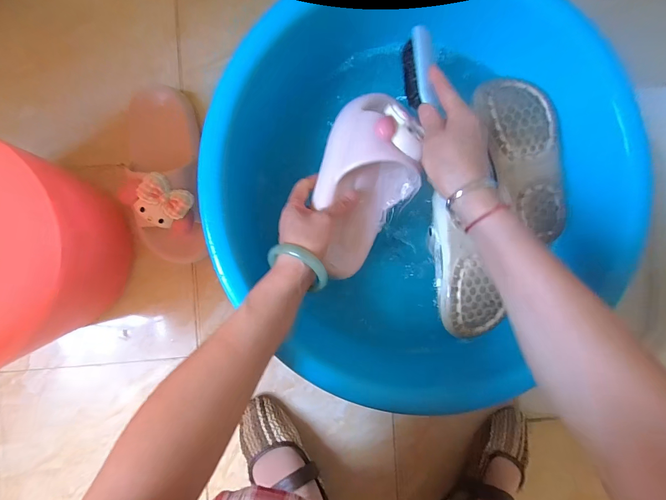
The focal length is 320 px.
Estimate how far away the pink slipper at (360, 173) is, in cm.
38.1
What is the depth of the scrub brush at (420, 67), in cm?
34.8
